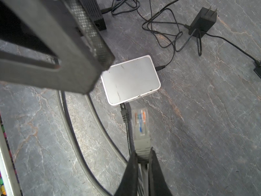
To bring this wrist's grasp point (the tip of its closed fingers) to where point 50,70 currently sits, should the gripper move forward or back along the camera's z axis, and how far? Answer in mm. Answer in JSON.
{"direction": "back", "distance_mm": 46}

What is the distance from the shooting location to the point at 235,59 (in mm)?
243

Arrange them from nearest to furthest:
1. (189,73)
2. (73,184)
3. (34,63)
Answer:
(34,63), (73,184), (189,73)

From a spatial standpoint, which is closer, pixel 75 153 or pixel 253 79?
pixel 75 153

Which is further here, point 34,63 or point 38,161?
point 38,161

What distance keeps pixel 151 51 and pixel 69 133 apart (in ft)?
0.73

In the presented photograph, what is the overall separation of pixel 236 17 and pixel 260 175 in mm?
362

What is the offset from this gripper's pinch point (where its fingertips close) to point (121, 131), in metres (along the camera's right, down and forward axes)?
(-0.025, 0.011, 0.119)

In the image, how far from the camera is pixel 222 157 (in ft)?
0.69

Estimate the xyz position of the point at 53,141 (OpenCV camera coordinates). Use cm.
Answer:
(-13.4, 7.1, 21.1)

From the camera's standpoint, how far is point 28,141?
0.21 metres

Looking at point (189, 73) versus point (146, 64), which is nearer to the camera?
point (146, 64)

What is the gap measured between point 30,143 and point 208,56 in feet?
1.30

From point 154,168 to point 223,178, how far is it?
238 millimetres

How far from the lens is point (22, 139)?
212mm

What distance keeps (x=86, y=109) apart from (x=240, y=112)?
13.01 inches

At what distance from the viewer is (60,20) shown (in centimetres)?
4.2

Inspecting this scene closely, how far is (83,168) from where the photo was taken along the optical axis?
20.3cm

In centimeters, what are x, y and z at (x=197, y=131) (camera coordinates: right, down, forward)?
(14.0, 6.6, 21.6)

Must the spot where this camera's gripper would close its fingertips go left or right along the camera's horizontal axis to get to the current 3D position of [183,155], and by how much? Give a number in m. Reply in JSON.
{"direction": "right", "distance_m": 0.095}

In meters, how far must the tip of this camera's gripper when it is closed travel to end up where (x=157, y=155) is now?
0.13

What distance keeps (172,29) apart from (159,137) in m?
0.24

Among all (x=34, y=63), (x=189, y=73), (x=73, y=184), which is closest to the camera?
(x=34, y=63)

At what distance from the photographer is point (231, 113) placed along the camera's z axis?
0.22 metres

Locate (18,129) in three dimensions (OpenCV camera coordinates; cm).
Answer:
(-19.2, 5.1, 21.4)

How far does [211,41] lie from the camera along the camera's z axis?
25.0cm

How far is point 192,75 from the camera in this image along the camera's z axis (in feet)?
0.77
